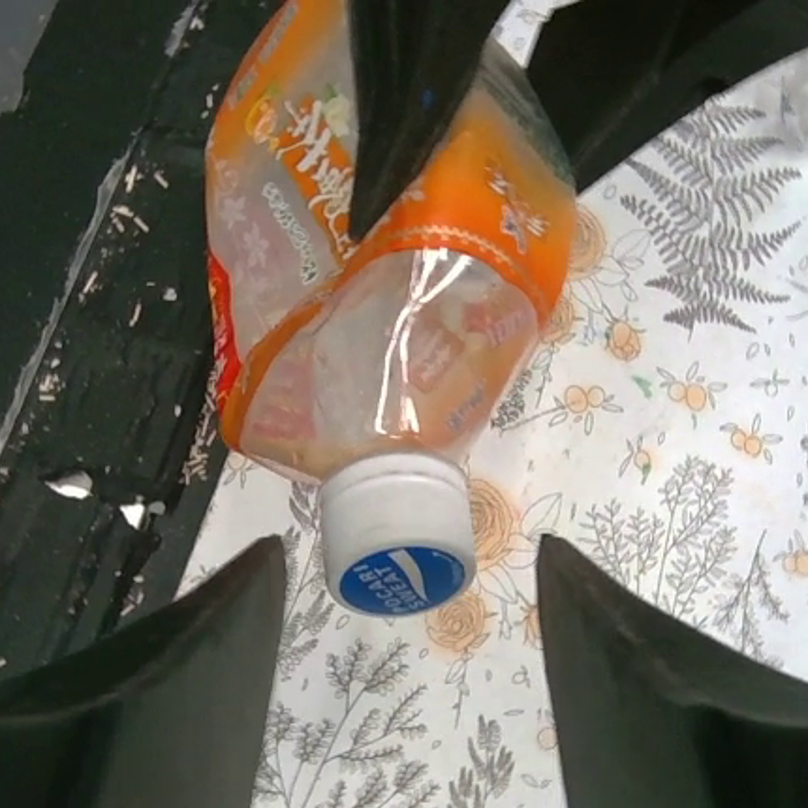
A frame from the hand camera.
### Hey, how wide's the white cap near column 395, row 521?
The white cap near column 395, row 521 is roughly 1.1 in across.

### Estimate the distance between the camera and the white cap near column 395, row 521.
The scene depth at the white cap near column 395, row 521 is 5.3 in.

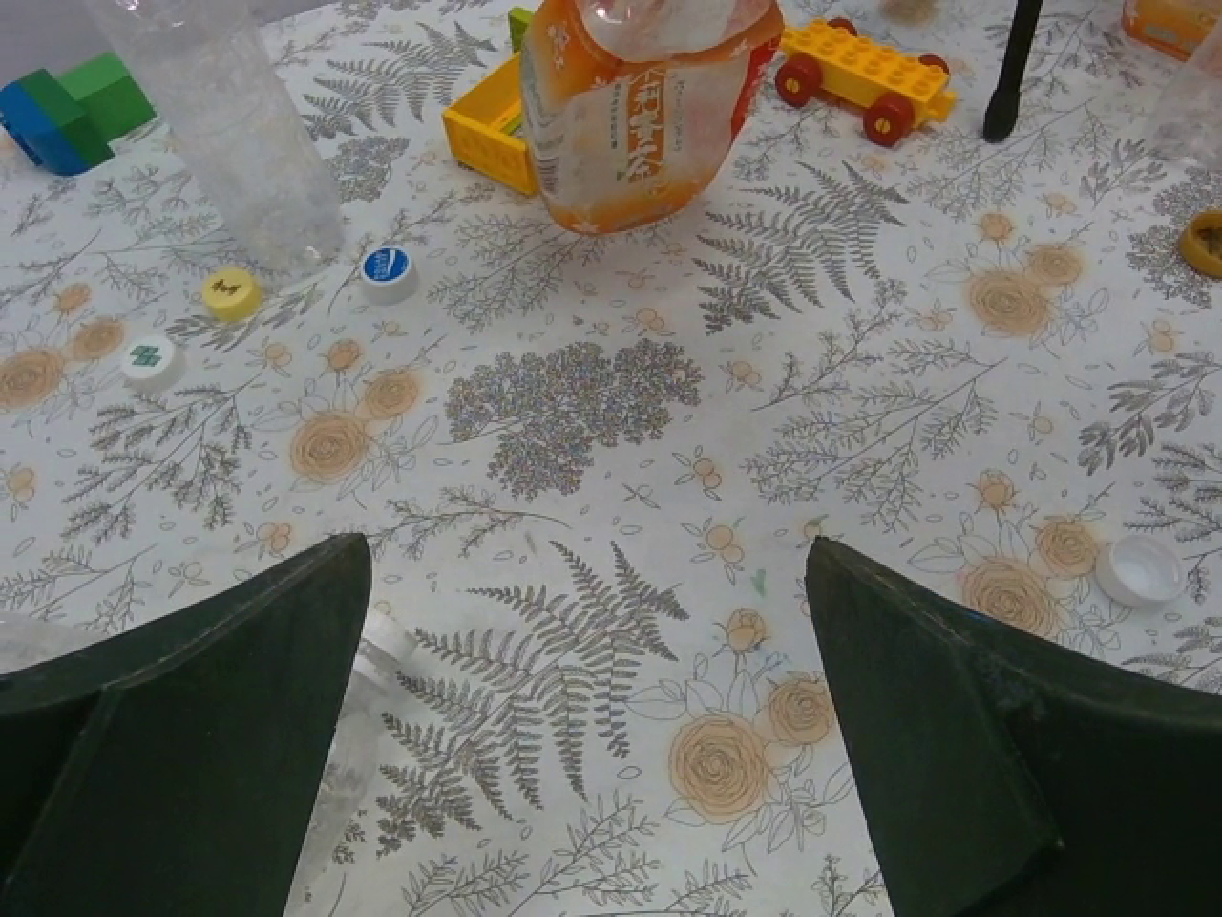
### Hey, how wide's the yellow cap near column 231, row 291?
The yellow cap near column 231, row 291 is roughly 1.2 in across.

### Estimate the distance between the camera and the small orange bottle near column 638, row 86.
The scene depth at the small orange bottle near column 638, row 86 is 13.1 in.

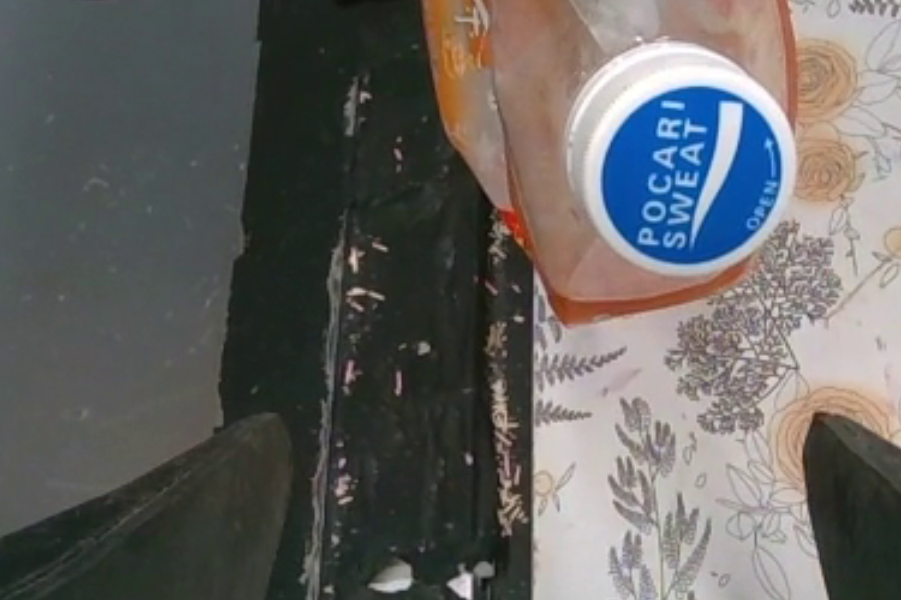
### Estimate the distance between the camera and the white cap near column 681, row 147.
The scene depth at the white cap near column 681, row 147 is 4.9 in.

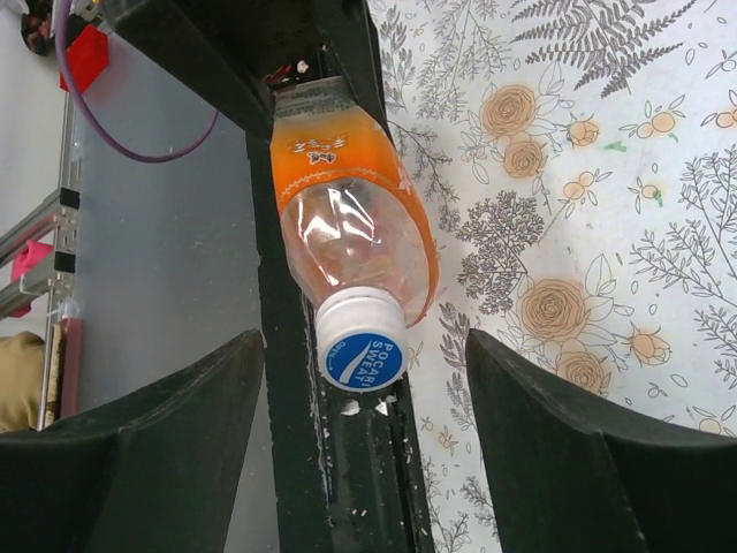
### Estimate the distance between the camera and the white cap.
The scene depth at the white cap is 5.5 in.

